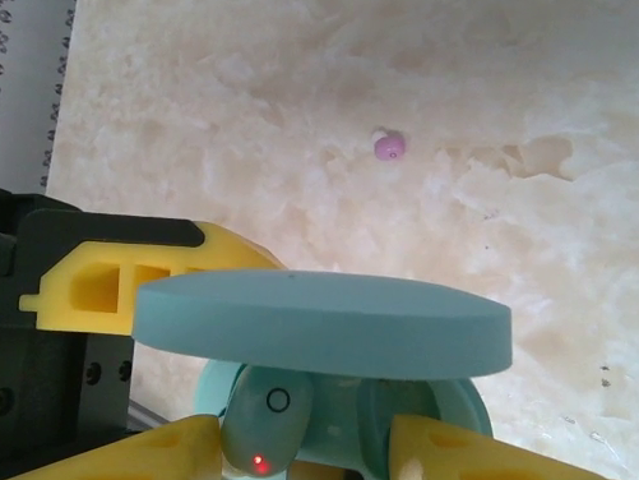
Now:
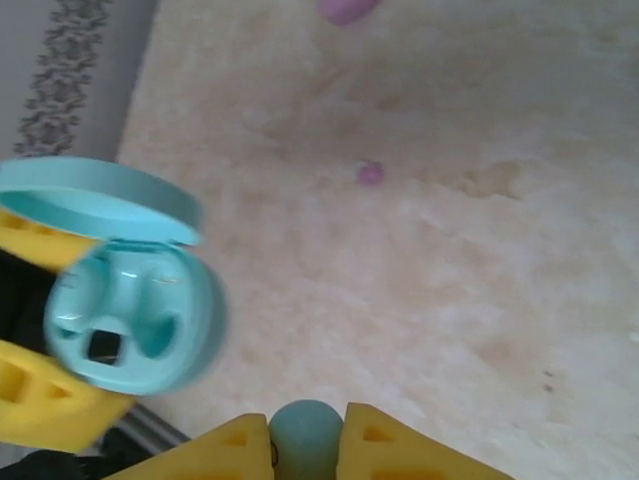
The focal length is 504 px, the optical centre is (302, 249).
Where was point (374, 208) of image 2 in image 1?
[395, 184]
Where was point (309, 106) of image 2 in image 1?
[305, 60]
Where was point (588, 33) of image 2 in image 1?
out of view
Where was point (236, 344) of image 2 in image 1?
hidden
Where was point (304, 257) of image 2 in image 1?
[312, 238]
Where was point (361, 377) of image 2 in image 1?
hidden
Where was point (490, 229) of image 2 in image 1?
[536, 212]
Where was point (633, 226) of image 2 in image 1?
out of view
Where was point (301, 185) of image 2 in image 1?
[302, 155]
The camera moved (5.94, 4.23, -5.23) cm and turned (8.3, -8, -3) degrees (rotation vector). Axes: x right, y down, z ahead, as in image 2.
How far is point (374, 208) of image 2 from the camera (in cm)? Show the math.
In image 1: (395, 184)
Lens distortion: small
Corrected for the turn = (395, 184) rotated by (-8.3, 8, 3) degrees = (471, 263)
Disparity in x = 471 − 374 = 97 px
Pixels from centre = 471 − 302 = 169 px
Depth = (focal length × move right − pixels from centre × move ahead) ÷ disparity = (504 × 5.94 − 169 × (-5.23)) ÷ 97 = (2993.76 − (-883.87)) ÷ 97 = 3877.63 ÷ 97 = 40.0 cm
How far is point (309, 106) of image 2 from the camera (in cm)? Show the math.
In image 1: (305, 60)
Lens distortion: small
Corrected for the turn = (305, 60) rotated by (-8.3, 8, 3) degrees = (382, 140)
Disparity in x = 382 − 309 = 73 px
Pixels from centre = 382 − 302 = 80 px
Depth = (focal length × move right − pixels from centre × move ahead) ÷ disparity = (504 × 5.94 − 80 × (-5.23)) ÷ 73 = (2993.76 − (-418.4)) ÷ 73 = 3412.16 ÷ 73 = 46.7 cm
